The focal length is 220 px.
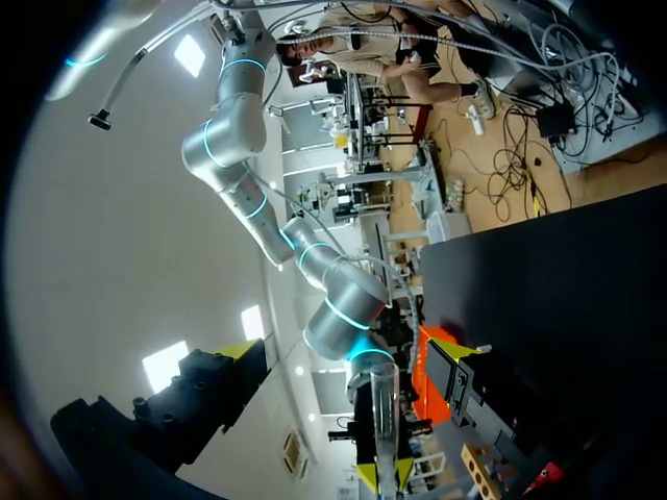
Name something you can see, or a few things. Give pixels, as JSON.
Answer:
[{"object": "tube", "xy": [383, 411]}]

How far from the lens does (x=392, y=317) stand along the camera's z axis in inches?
123.20

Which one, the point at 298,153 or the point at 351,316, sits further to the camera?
the point at 298,153

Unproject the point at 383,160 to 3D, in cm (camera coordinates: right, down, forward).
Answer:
(85.7, -225.5, 457.1)

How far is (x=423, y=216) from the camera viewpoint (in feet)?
7.689

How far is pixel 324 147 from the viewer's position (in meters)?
5.472

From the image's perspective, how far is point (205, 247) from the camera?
7.311 feet

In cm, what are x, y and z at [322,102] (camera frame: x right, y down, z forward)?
(-52.1, -370.2, 417.9)

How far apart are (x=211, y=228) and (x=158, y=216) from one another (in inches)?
35.38

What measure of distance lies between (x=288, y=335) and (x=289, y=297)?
922 mm

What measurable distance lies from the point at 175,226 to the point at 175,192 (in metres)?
0.368

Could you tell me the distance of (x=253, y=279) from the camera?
344.4cm

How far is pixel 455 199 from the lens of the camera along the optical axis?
64.43 inches

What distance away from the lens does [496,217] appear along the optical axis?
1203 mm

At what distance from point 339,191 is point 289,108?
3133 millimetres

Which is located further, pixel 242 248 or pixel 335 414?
pixel 335 414

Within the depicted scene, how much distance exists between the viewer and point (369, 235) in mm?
4955

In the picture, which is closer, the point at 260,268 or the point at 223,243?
the point at 223,243
